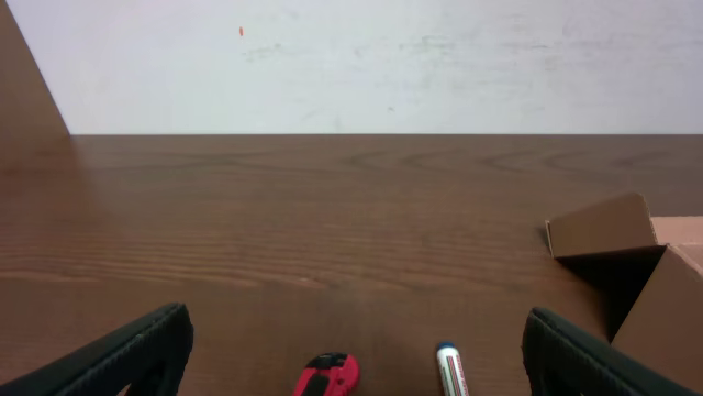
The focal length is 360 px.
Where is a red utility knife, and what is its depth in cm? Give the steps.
Position in the image: (331, 373)
Edge pixels: (302, 374), (359, 374)
Size in the image = 359 - 302 = 57 px
Physical size ≈ 3.9 cm
Depth = focal length · physical size / size in the image = 360 · 3.9 / 57 = 24.6 cm
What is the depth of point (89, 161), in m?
0.549
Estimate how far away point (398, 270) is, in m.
0.341
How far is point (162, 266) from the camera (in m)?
0.350
